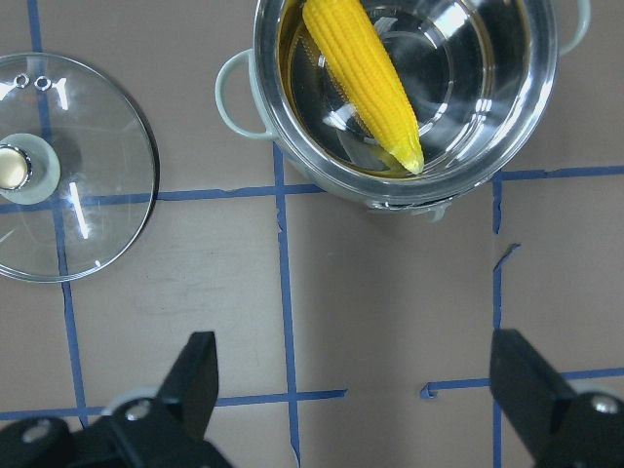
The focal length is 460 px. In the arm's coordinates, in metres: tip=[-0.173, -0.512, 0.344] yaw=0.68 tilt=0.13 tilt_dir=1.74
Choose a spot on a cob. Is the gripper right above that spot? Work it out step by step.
Cob: pixel (338, 24)
Where the gripper would land: (318, 237)
Offset right in the image ≈ 0.016 m
Offset up in the image ≈ 0.193 m
Image right, in the arm's axes = (cos(yaw), sin(yaw)) = (cos(0.68), sin(0.68)) = (0.778, 0.629)
Image up, in the arm's axes = (-sin(yaw), cos(yaw)) = (-0.629, 0.778)
Move = offset right × image right + offset up × image up = 0.016 × (0.778, 0.629) + 0.193 × (-0.629, 0.778) = (-0.109, 0.160) m
Target = tip + move = (-0.173, -0.512) + (-0.109, 0.160) = (-0.282, -0.352) m
Length of the move = √((-0.109)² + 0.160²) = 0.194 m
Lined up (within 0.02 m)? 0.194 ≥ 0.02, so no
